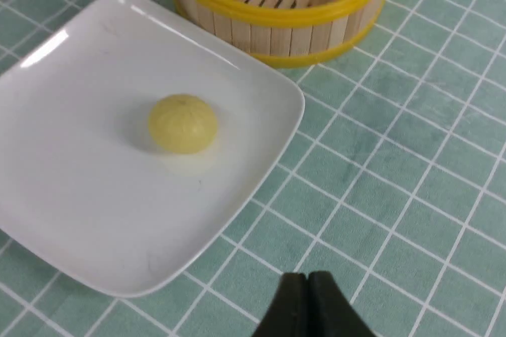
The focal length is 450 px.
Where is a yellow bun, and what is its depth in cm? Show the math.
Location: (182, 121)
Edges: (148, 124), (217, 124)
Size in pixels = 217 − 148 = 69 px
True size ≈ 5.5 cm
Distance = focal length × true size / size in pixels = 450 × 5.5 / 69 = 35.9 cm
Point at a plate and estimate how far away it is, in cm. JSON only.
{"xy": [117, 207], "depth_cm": 36.8}
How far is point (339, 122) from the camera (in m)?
0.42
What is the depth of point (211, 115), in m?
0.38
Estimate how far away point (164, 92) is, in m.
0.42
